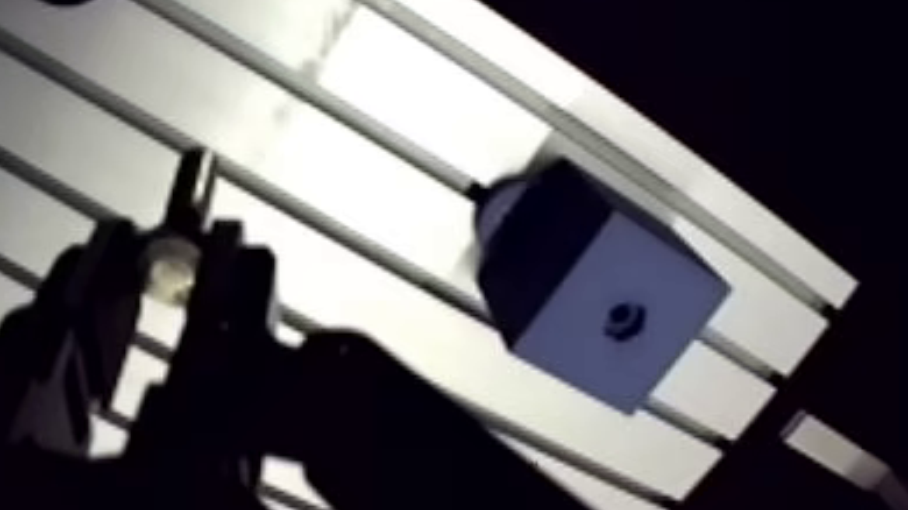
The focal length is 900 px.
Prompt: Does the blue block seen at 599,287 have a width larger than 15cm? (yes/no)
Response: No

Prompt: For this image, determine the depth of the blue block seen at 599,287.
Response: It's 355mm away.

